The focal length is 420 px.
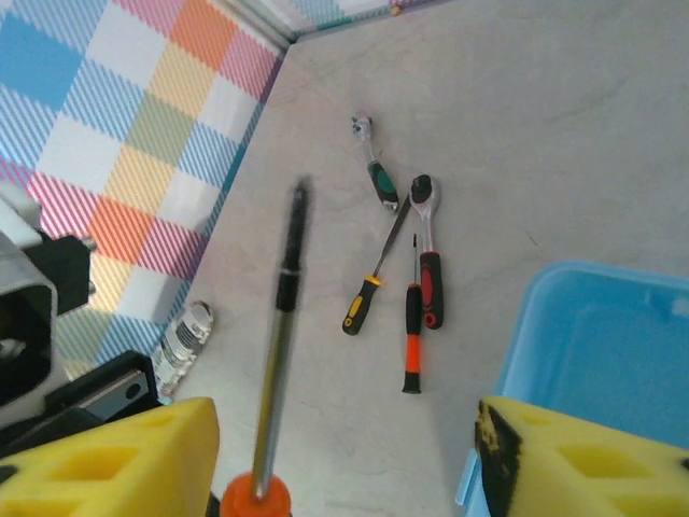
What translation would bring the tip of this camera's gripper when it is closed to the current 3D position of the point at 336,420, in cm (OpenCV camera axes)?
(-0.4, 11.9, 31.3)

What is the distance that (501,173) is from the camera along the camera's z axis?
1.194 ft

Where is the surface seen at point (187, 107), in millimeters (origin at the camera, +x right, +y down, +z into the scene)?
(-248, -250, 688)

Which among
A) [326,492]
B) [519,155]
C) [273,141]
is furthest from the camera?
[273,141]

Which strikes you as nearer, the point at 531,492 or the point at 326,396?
the point at 531,492

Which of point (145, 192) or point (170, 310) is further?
point (170, 310)

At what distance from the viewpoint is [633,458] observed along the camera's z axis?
2.56 inches

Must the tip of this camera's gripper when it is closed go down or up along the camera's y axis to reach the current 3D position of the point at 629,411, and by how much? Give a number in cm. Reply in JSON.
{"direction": "down", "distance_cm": 5.6}

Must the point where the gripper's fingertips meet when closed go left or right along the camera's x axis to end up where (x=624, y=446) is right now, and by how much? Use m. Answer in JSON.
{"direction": "right", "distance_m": 0.044}

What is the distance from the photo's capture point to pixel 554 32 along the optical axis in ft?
1.212

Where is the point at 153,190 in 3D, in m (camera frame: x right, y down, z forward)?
(-0.302, -0.114, 0.685)

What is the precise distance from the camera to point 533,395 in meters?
0.267

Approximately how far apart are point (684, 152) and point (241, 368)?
18.95 inches

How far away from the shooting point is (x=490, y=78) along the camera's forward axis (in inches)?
15.86

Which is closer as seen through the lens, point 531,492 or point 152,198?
point 531,492

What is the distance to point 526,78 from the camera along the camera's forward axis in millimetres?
374

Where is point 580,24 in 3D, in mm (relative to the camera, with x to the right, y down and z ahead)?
(204, -200, 355)

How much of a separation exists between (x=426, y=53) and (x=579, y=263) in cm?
34.0

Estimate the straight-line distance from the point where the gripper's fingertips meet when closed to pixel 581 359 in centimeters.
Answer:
24.4

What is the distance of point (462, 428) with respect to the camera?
320 millimetres

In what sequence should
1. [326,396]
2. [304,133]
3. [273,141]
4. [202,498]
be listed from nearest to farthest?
[202,498] → [326,396] → [304,133] → [273,141]

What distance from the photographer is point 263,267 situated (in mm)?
567

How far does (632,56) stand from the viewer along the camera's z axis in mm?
317

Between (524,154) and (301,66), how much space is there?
0.433m

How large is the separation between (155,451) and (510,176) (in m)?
0.353

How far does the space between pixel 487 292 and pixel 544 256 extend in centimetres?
5.1

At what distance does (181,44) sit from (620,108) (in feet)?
2.027
